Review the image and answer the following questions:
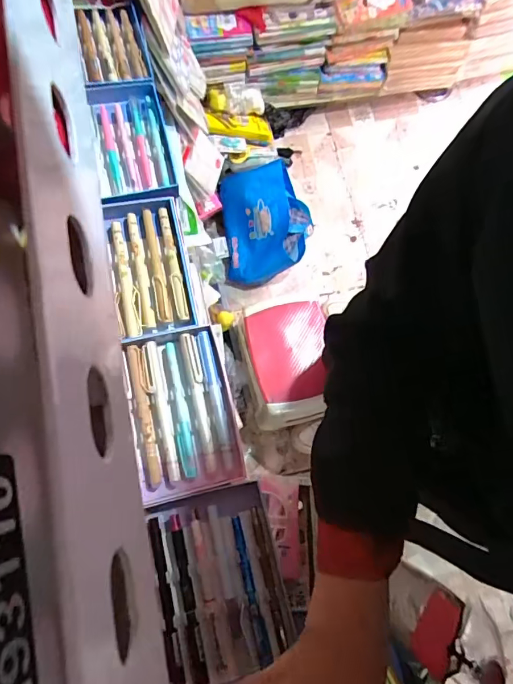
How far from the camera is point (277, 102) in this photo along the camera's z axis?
4.661 feet

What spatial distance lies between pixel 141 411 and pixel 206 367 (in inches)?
3.08

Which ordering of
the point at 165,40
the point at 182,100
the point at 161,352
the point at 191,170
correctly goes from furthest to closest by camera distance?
the point at 191,170
the point at 182,100
the point at 165,40
the point at 161,352

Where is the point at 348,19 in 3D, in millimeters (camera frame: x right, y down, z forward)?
(263, -928, 1232)

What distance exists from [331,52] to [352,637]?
4.882 feet

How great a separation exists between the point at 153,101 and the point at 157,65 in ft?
0.578

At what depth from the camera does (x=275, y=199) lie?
1.267m

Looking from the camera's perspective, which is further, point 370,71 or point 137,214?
point 370,71

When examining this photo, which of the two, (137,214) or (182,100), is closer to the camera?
(137,214)

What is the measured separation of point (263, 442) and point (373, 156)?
103.4 centimetres

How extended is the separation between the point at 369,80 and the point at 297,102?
0.250 m

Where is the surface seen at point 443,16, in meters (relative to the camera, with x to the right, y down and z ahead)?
(0.556, -0.971, 1.283)

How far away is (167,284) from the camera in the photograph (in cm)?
49.0

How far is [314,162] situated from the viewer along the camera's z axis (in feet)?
5.040

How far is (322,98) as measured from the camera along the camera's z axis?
1.461 m

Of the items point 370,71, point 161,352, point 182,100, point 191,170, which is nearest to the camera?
point 161,352

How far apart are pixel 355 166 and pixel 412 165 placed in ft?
0.683

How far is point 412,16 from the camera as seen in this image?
1.264 metres

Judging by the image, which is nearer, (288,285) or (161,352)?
(161,352)

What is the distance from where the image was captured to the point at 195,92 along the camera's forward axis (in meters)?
0.844

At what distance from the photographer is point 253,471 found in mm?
1232

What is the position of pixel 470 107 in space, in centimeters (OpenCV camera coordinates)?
(77.9, -86.0, 158.7)

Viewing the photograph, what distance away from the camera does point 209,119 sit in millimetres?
1277
